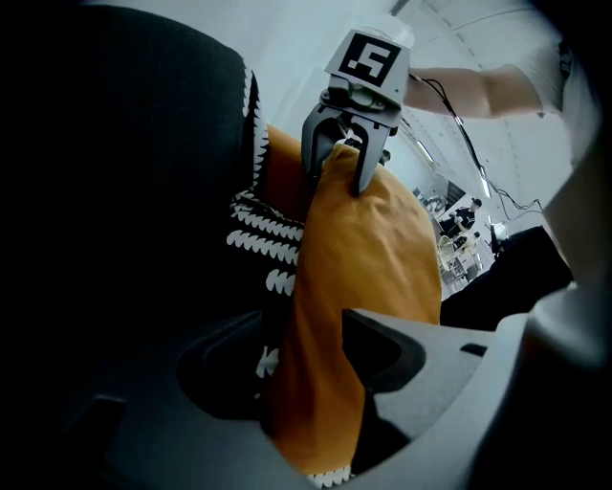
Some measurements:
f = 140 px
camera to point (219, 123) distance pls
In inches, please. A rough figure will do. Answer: approximately 6 inches
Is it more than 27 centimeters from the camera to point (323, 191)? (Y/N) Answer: N
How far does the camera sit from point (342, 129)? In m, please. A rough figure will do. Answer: approximately 0.17 meters
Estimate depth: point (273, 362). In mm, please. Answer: approximately 166 millimeters
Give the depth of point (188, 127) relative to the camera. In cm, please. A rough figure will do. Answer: approximately 12 centimeters
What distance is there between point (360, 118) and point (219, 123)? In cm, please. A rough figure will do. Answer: approximately 20 centimeters
